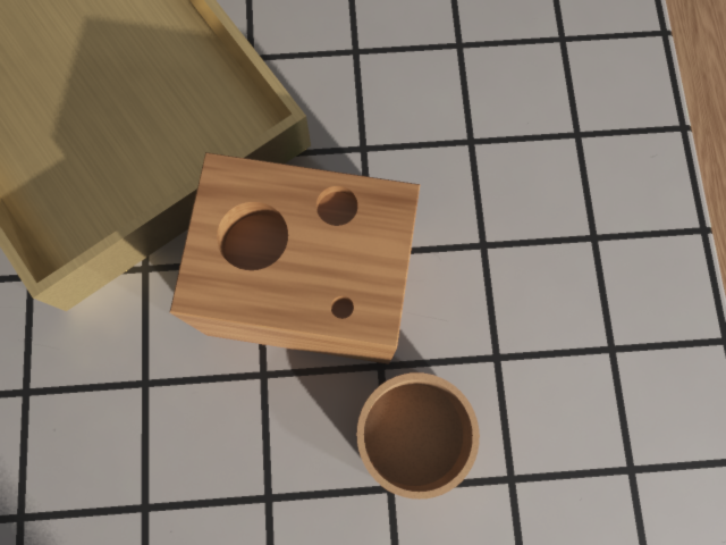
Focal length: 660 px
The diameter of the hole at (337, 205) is 16mm.
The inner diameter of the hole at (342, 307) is 8mm.
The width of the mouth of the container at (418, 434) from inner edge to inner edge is 44mm.
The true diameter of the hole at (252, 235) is 27mm.
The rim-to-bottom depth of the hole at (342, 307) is 7mm.
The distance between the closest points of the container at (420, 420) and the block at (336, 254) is 8mm.
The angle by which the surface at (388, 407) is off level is 0°.
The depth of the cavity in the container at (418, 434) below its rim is 22mm.
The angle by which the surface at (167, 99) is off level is 0°.
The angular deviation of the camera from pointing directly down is 13°.
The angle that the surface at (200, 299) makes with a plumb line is 90°.
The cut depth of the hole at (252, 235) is 15mm.
